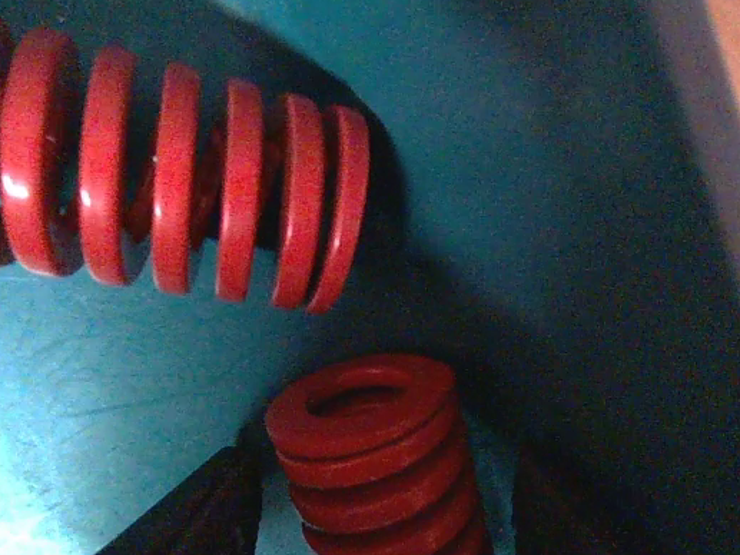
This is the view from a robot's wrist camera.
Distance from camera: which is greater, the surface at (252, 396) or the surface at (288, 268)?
surface at (252, 396)
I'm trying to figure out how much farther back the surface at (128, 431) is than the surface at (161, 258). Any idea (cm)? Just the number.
2.5
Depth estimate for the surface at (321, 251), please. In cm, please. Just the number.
7.4
